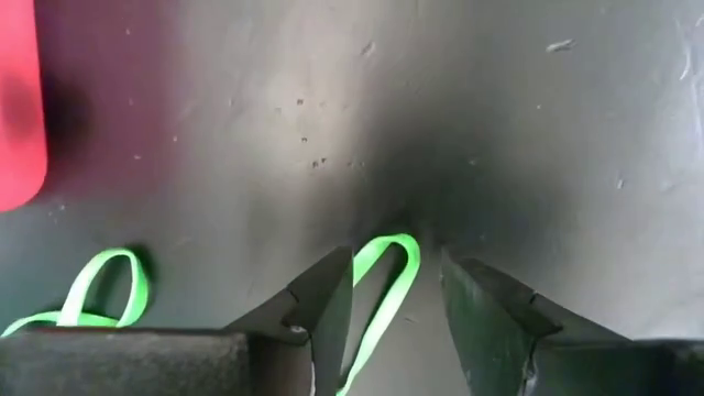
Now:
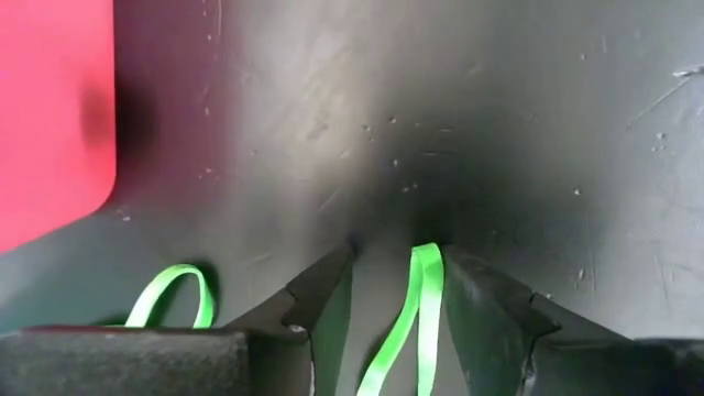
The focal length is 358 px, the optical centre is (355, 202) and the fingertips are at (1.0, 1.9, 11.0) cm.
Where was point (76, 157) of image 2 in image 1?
[3, 152]
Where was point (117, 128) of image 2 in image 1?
[48, 124]
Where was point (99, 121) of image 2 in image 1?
[25, 116]
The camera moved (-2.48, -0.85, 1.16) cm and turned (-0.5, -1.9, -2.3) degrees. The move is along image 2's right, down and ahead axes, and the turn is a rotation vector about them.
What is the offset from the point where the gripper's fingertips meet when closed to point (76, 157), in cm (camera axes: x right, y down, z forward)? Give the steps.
Same point in image 1: (3, 152)
Lens distortion: small
Corrected for the turn = (3, 152) rotated by (0.5, 1.9, 2.3) degrees = (27, 137)
Disparity in x = 27 - 76 = -49 px
Pixels from centre = 27 - 355 = -328 px
Depth = (focal length × move right - pixels from centre × move ahead) / disparity = (358 × (-2.48) - (-328) × 1.16) / (-49) = (-887.84 - (-380.48)) / (-49) = -507.36 / (-49) = 10.4 cm
Right of the camera = (x - centre x) × depth / focal length = (76 - 355) × 10.4 / 358 = -8.1 cm
Down from the camera = (y - centre y) × depth / focal length = (157 - 202) × 10.4 / 358 = -1.3 cm
Offset = (right, down, depth) - fingertips = (-8.1, -1.3, 10.4) - (1.0, 1.9, 11.0) = (-9.1, -3.2, -0.6) cm
Between the fingers? no
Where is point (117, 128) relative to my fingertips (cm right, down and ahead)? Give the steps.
Same point in image 1: (48, 124)
Lens distortion: small
Corrected for the turn = (48, 124) rotated by (0.5, 1.9, 2.3) degrees = (71, 111)
Disparity in x = 71 - 117 = -46 px
Pixels from centre = 71 - 355 = -284 px
Depth = (focal length × move right - pixels from centre × move ahead) / disparity = (358 × (-2.48) - (-284) × 1.16) / (-46) = (-887.84 - (-329.44)) / (-46) = -558.4 / (-46) = 12.1 cm
Right of the camera = (x - centre x) × depth / focal length = (117 - 355) × 12.1 / 358 = -8.0 cm
Down from the camera = (y - centre y) × depth / focal length = (128 - 202) × 12.1 / 358 = -2.5 cm
Offset = (right, down, depth) - fingertips = (-8.0, -2.5, 12.1) - (1.0, 1.9, 11.0) = (-9.0, -4.4, 1.1) cm
Between the fingers? no
